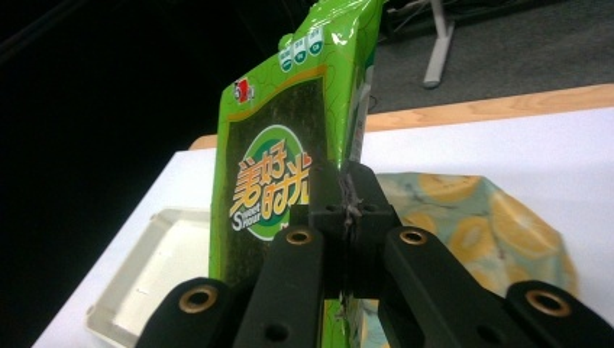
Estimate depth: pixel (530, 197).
31.2 centimetres
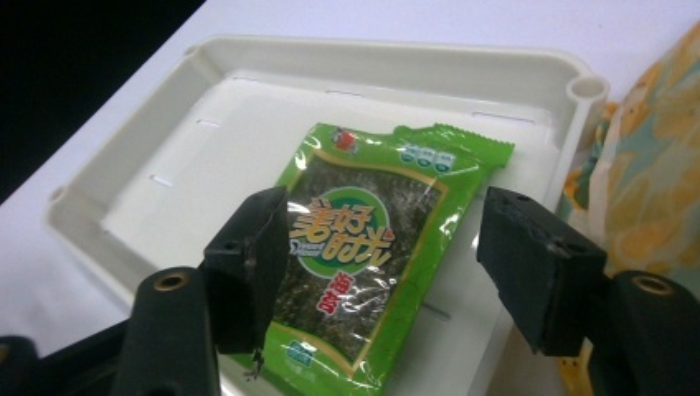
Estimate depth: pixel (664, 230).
10.2 centimetres
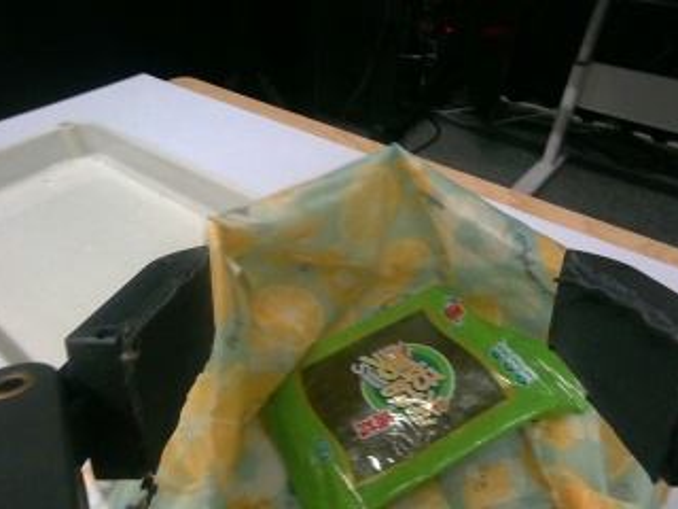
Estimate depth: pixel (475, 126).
196.9 centimetres
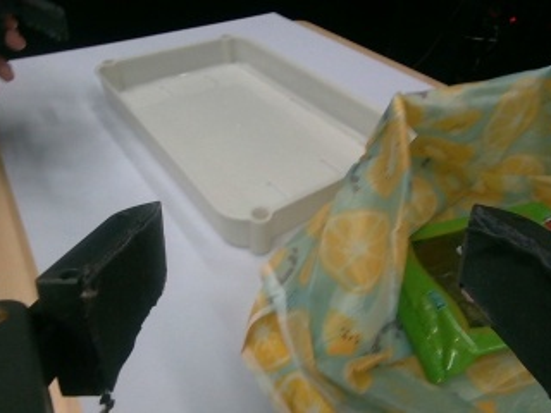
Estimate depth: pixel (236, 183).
35.1 centimetres
